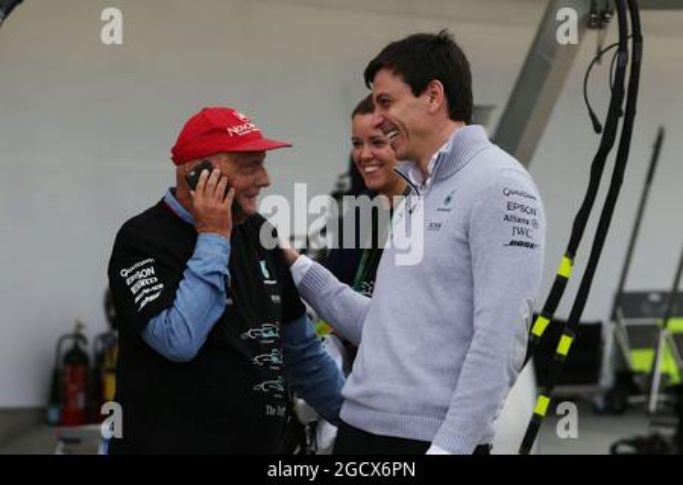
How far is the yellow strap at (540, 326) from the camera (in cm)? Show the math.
Edge pixels: (544, 317), (535, 336)
Real span ≈ 5.2 cm
Span in pixels = √((544 - 535)² + (336 - 317)²) = 21 px
Focal length ≈ 2230 px
Distance = focal length × real span / span in pixels = 2230 × 5.2 / 21 = 552.2 cm
